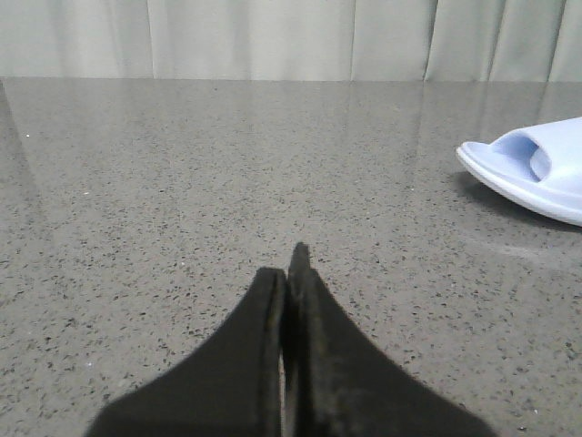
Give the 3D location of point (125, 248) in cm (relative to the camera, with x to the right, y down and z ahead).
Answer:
(-10.4, 3.1, 27.8)

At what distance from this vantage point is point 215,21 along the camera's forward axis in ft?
2.256

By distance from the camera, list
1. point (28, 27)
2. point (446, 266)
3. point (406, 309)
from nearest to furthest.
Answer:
1. point (406, 309)
2. point (446, 266)
3. point (28, 27)

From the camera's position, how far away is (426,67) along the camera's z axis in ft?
2.301

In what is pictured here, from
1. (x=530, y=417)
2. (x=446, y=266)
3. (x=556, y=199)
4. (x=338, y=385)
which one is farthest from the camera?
(x=556, y=199)

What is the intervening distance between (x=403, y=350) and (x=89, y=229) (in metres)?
0.213

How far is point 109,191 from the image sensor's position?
0.351 meters

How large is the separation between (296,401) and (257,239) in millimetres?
205

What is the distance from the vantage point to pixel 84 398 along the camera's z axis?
7.10 inches

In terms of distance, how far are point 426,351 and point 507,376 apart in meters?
0.033

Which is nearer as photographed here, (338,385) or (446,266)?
(338,385)

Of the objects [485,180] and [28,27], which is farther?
[28,27]

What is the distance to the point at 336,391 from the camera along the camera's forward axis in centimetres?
6.6

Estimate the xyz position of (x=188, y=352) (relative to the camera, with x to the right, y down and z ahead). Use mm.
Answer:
(-46, 69, 201)

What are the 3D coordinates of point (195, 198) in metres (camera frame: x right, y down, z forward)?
(-0.074, 0.000, 0.340)

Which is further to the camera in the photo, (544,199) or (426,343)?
(544,199)

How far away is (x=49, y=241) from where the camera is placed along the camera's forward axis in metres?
0.285

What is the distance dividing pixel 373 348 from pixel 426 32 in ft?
2.244

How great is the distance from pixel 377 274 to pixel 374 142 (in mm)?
228

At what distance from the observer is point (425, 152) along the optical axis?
42.7cm

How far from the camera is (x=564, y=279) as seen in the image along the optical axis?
0.249 meters

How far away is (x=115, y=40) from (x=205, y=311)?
2.009 feet

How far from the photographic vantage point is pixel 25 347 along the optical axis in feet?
0.670
